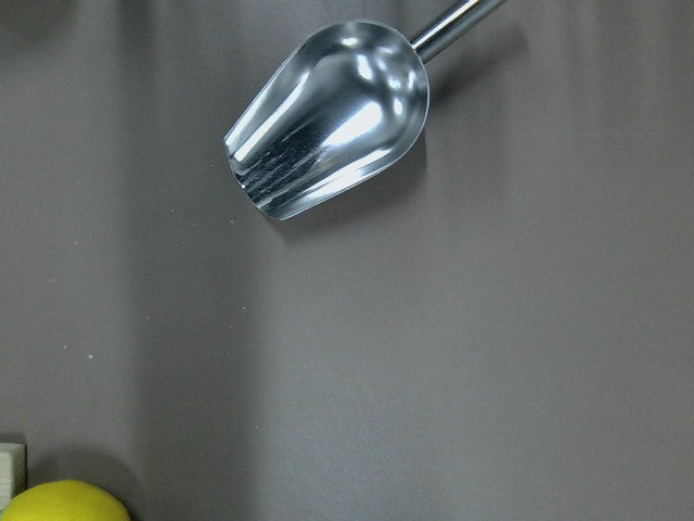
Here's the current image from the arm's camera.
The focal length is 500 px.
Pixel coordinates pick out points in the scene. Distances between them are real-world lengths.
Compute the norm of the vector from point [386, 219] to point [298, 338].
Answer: 109 millimetres
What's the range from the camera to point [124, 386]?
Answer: 373 millimetres
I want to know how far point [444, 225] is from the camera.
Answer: 367 millimetres
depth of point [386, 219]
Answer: 367 millimetres
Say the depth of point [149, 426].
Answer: 374 millimetres
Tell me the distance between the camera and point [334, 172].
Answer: 341 millimetres
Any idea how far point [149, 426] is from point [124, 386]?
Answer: 35 millimetres
